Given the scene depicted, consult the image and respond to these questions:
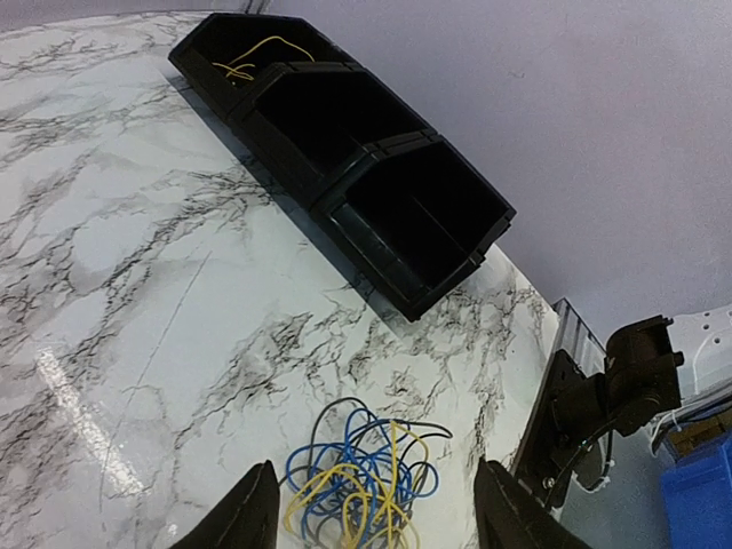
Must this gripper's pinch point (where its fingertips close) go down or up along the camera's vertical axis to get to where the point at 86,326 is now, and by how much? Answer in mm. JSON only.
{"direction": "up", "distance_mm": 27}

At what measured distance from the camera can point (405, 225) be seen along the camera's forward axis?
1.315 ft

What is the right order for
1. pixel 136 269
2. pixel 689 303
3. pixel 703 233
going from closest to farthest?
1. pixel 136 269
2. pixel 703 233
3. pixel 689 303

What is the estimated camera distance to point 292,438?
0.725ft

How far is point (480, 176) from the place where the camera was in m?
0.386

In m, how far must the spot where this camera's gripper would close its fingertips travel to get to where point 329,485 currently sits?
0.137

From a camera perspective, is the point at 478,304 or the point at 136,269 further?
the point at 478,304

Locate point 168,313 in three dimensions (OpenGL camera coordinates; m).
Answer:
(-0.129, -0.020, -0.221)

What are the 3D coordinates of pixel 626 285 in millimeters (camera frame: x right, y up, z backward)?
(362, -4, -473)

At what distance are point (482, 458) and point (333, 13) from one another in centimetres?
63.7

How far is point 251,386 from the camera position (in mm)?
226

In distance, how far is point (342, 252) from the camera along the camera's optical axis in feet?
1.018

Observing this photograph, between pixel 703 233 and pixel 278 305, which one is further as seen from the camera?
pixel 703 233

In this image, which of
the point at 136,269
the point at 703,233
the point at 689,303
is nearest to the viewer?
the point at 136,269

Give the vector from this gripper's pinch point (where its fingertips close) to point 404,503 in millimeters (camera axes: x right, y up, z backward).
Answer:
(19, -93, -133)

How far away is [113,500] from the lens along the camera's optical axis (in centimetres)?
14.6

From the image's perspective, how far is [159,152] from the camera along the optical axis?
0.924 ft

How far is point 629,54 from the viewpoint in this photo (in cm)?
34.2

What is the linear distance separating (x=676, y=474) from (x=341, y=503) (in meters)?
0.510

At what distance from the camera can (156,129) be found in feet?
0.960

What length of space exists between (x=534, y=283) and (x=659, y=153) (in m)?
0.262

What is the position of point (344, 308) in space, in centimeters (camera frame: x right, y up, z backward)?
(-2.2, -2.0, -30.0)

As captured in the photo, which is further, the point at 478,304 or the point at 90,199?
the point at 478,304

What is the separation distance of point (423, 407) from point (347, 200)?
0.172 metres

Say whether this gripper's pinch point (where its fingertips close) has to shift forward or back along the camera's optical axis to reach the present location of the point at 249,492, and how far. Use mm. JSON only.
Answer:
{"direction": "back", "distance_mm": 18}

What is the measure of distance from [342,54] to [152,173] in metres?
0.265

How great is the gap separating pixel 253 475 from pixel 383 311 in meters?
0.242
